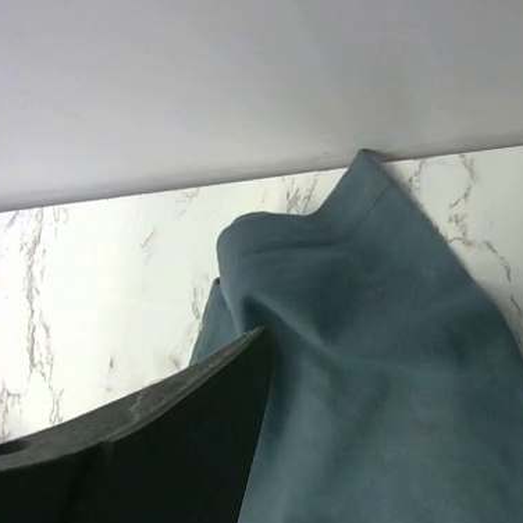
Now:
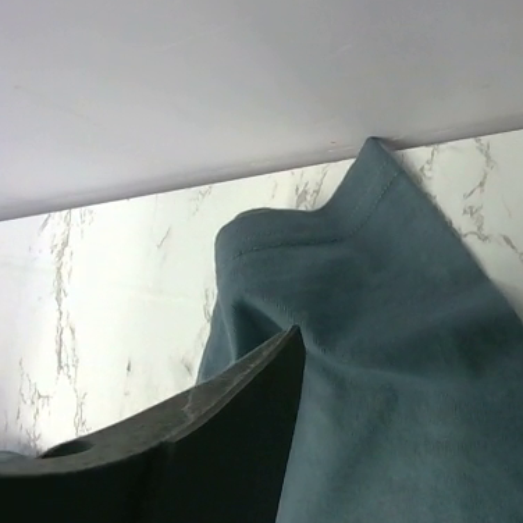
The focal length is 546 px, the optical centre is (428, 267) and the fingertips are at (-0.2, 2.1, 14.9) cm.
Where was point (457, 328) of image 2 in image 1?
[446, 323]
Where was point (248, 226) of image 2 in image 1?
[249, 228]
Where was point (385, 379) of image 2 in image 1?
[379, 368]
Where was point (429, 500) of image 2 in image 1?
[418, 475]
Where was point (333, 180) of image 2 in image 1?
[324, 187]
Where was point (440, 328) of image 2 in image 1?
[430, 323]
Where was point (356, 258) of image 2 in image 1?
[351, 259]
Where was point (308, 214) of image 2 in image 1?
[303, 219]
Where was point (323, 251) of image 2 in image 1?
[320, 252]
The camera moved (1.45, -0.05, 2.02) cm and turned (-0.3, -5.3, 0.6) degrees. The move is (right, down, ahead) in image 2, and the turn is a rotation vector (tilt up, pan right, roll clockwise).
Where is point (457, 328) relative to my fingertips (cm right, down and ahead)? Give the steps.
In image 1: (446, 323)
Lens distortion: small
With the camera's turn undone = (446, 323) rotated by (0.3, 5.3, -0.6) degrees = (497, 320)
Parallax in x = 497 − 457 = 40 px
Pixels from centre = 497 − 428 = 69 px
Depth = (focal length × move right − pixels from centre × move ahead) / parallax = (546 × 1.45 − 69 × 2.02) / 40 = (791.7 − 139.38) / 40 = 652.32 / 40 = 16.3 cm
Right of the camera = (x − centre x) × depth / focal length = (457 − 428) × 16.3 / 546 = 0.9 cm
Down from the camera = (y − centre y) × depth / focal length = (328 − 267) × 16.3 / 546 = 1.8 cm
Offset = (right, down, depth) − fingertips = (0.9, 1.8, 16.3) − (-0.2, 2.1, 14.9) = (1.1, -0.3, 1.4) cm
Between the fingers? maybe
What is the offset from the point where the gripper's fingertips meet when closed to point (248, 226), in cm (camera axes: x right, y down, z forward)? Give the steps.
In image 1: (249, 228)
Lens distortion: small
With the camera's turn undone = (249, 228) rotated by (0.3, 5.3, -0.6) degrees = (303, 228)
Parallax in x = 303 − 248 = 55 px
Pixels from centre = 303 − 428 = -125 px
Depth = (focal length × move right − pixels from centre × move ahead) / parallax = (546 × 1.45 − (-125) × 2.02) / 55 = (791.7 − (-252.5)) / 55 = 1044.2 / 55 = 19.0 cm
Right of the camera = (x − centre x) × depth / focal length = (248 − 428) × 19.0 / 546 = -6.3 cm
Down from the camera = (y − centre y) × depth / focal length = (226 − 267) × 19.0 / 546 = -1.4 cm
Offset = (right, down, depth) − fingertips = (-6.3, -1.4, 19.0) − (-0.2, 2.1, 14.9) = (-6.1, -3.5, 4.1) cm
Between the fingers? no
